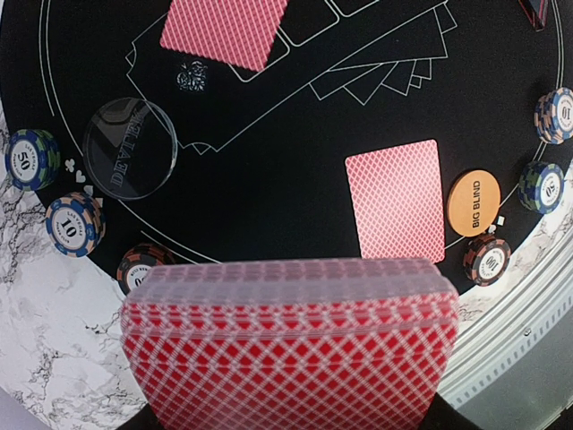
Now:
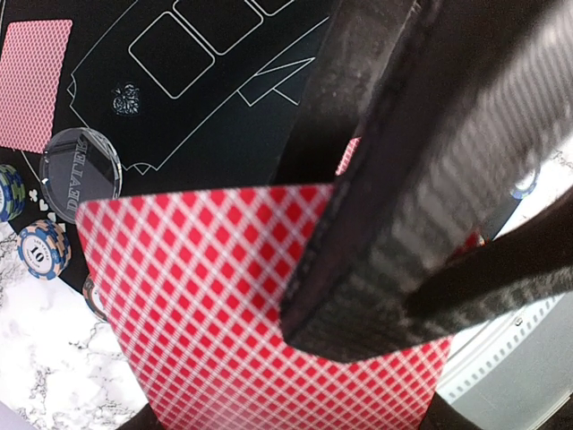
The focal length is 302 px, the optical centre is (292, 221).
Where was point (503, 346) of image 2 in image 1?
[510, 355]
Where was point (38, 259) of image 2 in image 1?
[68, 233]
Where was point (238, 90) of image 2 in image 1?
[310, 83]
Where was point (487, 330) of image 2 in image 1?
[497, 339]
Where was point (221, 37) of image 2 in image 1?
[298, 29]
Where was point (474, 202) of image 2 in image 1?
moved
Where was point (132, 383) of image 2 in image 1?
hidden
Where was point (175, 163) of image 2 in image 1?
[237, 147]
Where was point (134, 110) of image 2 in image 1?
[200, 88]
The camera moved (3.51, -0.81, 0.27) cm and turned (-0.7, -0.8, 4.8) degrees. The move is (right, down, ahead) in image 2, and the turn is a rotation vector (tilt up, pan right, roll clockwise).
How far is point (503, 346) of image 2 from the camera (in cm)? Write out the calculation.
Same point in image 1: (510, 355)
Lens distortion: too large to triangulate
Estimated depth ≈ 25.7 cm
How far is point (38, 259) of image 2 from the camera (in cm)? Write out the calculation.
Same point in image 1: (68, 233)
Lens distortion: too large to triangulate
Estimated depth ≈ 15.4 cm
